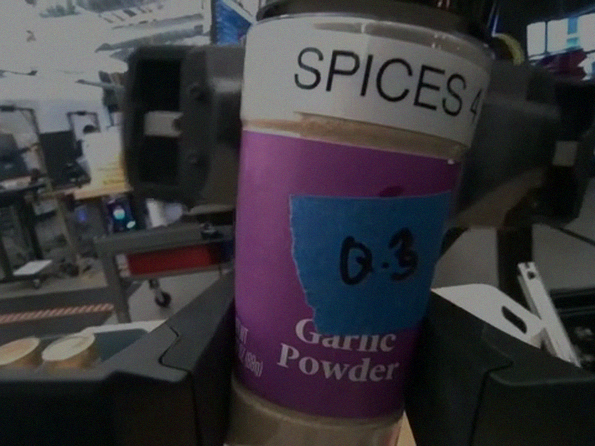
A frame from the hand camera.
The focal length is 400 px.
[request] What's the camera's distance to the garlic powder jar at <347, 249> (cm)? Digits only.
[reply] 6.9
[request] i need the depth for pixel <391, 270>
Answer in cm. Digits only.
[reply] 7.1
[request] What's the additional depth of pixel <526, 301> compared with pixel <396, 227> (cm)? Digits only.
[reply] 48.3
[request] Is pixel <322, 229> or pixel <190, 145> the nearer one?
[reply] pixel <322, 229>
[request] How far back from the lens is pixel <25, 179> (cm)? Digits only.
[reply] 350.5
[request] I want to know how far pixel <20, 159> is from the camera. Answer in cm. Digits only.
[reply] 353.9
